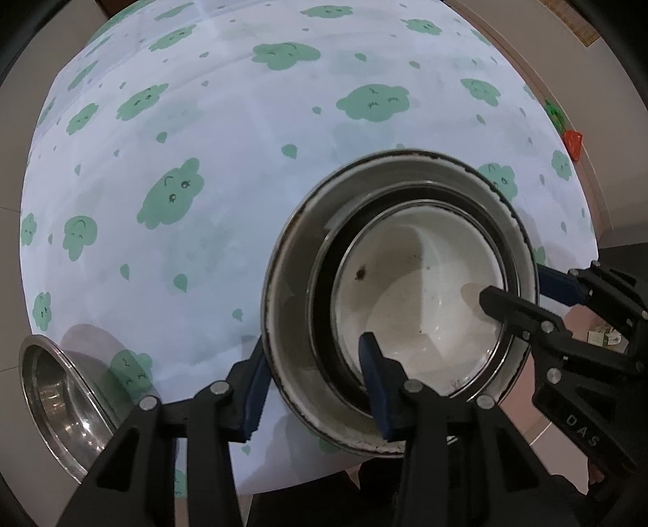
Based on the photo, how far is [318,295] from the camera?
0.111m

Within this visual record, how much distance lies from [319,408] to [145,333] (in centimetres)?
14.9

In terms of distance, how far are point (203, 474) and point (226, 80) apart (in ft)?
0.875

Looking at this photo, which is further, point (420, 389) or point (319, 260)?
point (319, 260)

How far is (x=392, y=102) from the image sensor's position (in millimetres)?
172

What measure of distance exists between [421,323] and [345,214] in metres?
0.091

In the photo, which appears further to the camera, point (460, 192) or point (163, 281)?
point (163, 281)

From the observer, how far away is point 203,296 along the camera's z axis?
0.163m

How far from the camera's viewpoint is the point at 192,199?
16.4cm

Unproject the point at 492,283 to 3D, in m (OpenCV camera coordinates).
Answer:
(0.106, 0.004, 0.122)

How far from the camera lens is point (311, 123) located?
0.169m

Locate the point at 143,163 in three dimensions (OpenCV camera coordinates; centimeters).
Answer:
(-15.2, -9.9, 16.1)

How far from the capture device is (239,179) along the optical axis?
16.6 cm

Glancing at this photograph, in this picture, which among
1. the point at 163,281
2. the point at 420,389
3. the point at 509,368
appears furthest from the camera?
the point at 163,281

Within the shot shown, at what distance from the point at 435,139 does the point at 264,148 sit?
0.145 metres

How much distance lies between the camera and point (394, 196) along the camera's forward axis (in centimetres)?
11.1

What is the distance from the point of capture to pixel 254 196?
166 mm

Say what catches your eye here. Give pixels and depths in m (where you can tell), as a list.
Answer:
- wide steel bowl [292,292]: 0.107 m
- white bowl [421,284]: 0.151 m
- separate steel bowl [61,405]
- table [227,170]: 0.165 m
